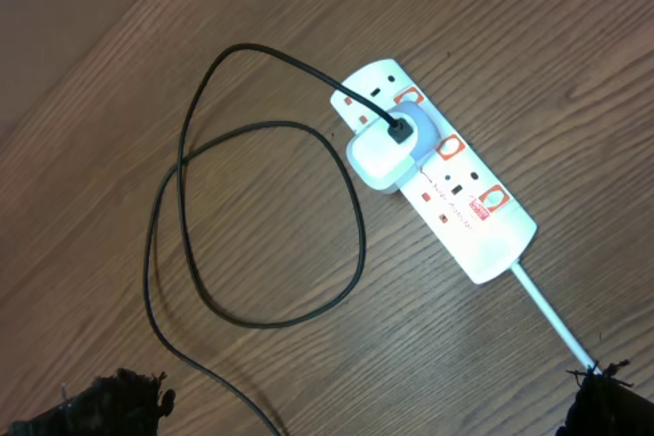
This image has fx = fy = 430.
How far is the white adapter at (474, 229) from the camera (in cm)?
34.6
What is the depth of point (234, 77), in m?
0.433
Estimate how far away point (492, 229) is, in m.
0.330
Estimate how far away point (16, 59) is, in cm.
45.6
